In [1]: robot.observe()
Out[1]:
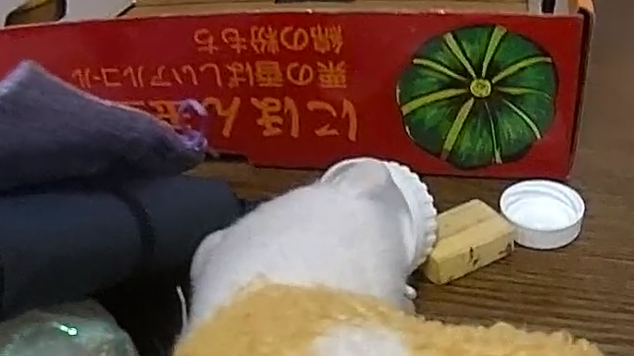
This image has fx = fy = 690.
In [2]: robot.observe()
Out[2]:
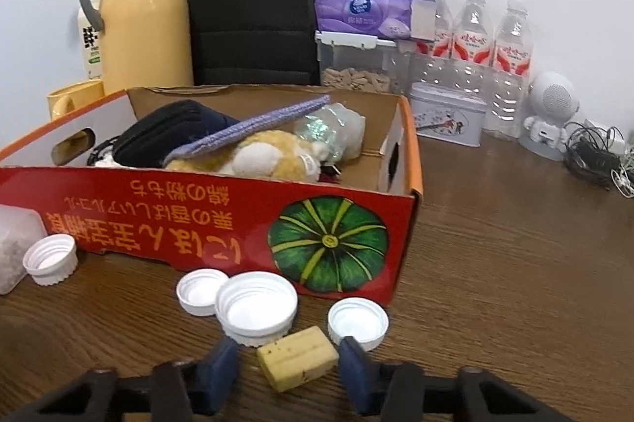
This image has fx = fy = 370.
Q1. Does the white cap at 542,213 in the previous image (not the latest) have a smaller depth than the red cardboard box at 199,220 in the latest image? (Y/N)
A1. N

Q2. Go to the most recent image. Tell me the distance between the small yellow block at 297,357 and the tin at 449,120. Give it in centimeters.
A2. 40.0 centimetres

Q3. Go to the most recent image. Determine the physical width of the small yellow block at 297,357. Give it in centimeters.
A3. 2.3 centimetres

